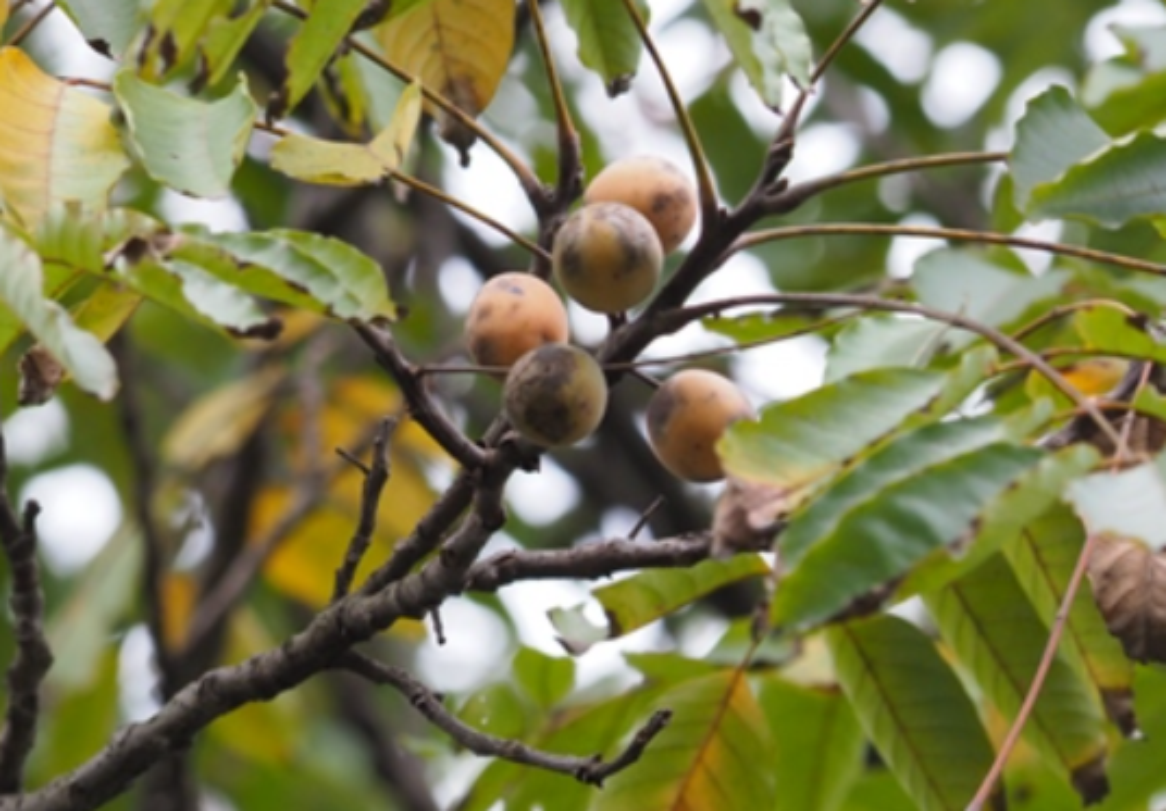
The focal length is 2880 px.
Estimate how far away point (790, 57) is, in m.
0.842
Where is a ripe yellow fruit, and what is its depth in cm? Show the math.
Position in the image: (695, 422)
Endpoints: (677, 475), (710, 372)
Apparent size = √((710 - 677)² + (475 - 372)²) = 108 px
Actual size ≈ 3.2 cm
Distance from the camera = focal length × actual size / apparent size = 2880 × 3.2 / 108 = 85.3 cm
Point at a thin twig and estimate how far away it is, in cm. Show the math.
Position in the image: (919, 312)
Endpoints: (675, 312), (1114, 429)
Apparent size = √((1114 - 675)² + (429 - 312)²) = 454 px
Actual size ≈ 13.2 cm
Distance from the camera = focal length × actual size / apparent size = 2880 × 13.2 / 454 = 83.7 cm
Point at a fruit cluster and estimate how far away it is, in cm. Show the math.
Position in the image: (601, 283)
Endpoints: (597, 179), (671, 470)
Apparent size = √((671 - 597)² + (470 - 179)²) = 300 px
Actual size ≈ 8.9 cm
Distance from the camera = focal length × actual size / apparent size = 2880 × 8.9 / 300 = 85.4 cm
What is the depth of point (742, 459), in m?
0.739
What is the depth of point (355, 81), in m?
1.058
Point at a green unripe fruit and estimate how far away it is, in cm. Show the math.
Position in the image: (608, 257)
Endpoints: (575, 211), (638, 303)
Apparent size = √((638 - 575)² + (303 - 211)²) = 112 px
Actual size ≈ 3.2 cm
Distance from the camera = focal length × actual size / apparent size = 2880 × 3.2 / 112 = 82.3 cm
